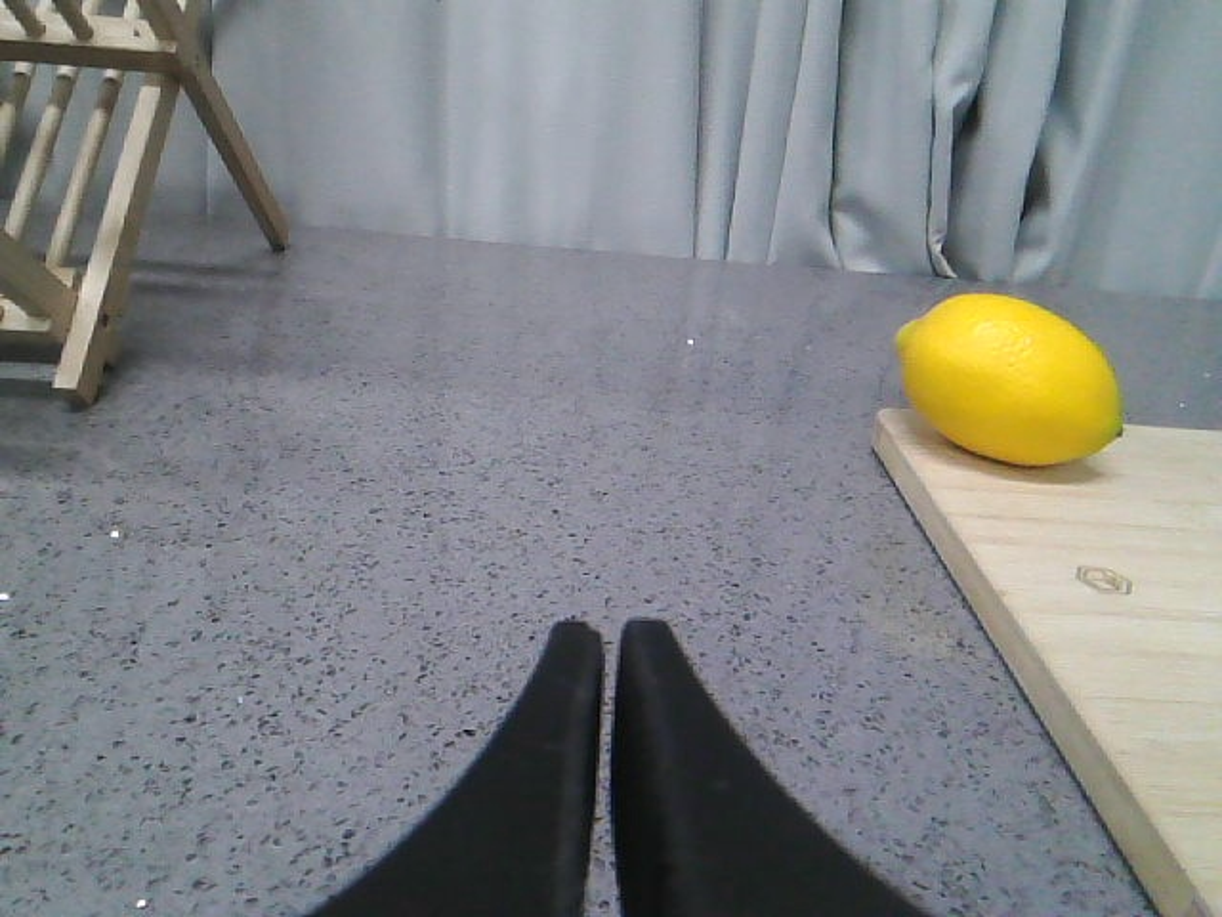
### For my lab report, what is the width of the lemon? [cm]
6.3 cm.

